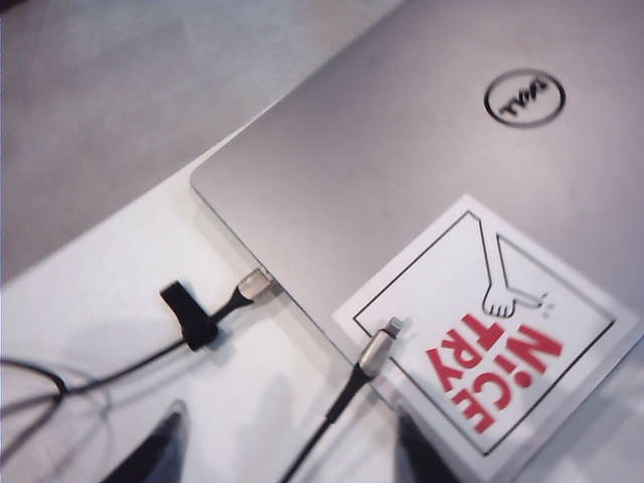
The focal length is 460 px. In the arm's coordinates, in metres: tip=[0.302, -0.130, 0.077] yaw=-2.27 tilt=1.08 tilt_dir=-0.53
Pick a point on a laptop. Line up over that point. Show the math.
Laptop: at (455, 163)
Where the gripper would land: (392, 476)
Gap right in the image ≈ 0.044 m
Gap up in the image ≈ 0.142 m
Image right, in the arm's axes = (cos(yaw), sin(yaw)) = (cos(-2.27), sin(-2.27)) = (-0.644, -0.765)
Image up, in the arm's axes = (-sin(yaw), cos(yaw)) = (0.765, -0.644)
Move = gap right × image right + gap up × image up = 0.044 × (-0.644, -0.765) + 0.142 × (0.765, -0.644) = (0.080, -0.125) m
New position = tip + move = (0.302, -0.130) + (0.080, -0.125) = (0.382, -0.255) m
Distance to move = √(0.080² + (-0.125)²) = 0.148 m
Lined up already (within 0.02 m)? 0.148 ≥ 0.02, so no
